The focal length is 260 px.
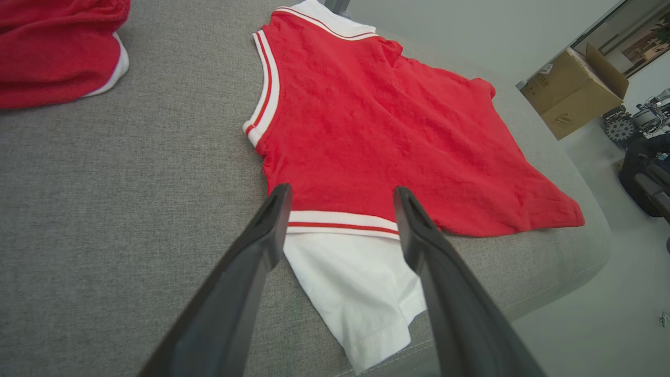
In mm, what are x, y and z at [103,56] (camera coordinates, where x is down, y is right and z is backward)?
(-88, -163, -172)

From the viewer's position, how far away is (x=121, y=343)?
0.429 ft

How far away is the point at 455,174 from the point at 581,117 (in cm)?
123.5

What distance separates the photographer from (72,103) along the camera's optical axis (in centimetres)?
16.5

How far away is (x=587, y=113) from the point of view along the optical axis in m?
1.023

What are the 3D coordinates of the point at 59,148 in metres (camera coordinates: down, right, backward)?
(-0.020, -0.172, -0.151)

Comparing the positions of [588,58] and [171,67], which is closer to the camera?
[171,67]

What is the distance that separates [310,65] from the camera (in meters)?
0.275

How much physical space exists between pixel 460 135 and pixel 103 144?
33.4 cm

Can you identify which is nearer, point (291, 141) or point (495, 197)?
point (291, 141)

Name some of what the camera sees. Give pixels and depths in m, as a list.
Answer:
- cardboard box [576, 91]: 0.913 m
- red T-shirt [377, 131]: 0.259 m

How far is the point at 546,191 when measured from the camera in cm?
30.2

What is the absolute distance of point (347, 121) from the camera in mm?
254

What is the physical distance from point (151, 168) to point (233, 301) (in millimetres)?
149

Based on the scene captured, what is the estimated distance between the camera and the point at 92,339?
126 mm

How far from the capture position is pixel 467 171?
0.286 metres

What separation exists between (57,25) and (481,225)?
38.2 centimetres

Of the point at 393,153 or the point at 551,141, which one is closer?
the point at 393,153
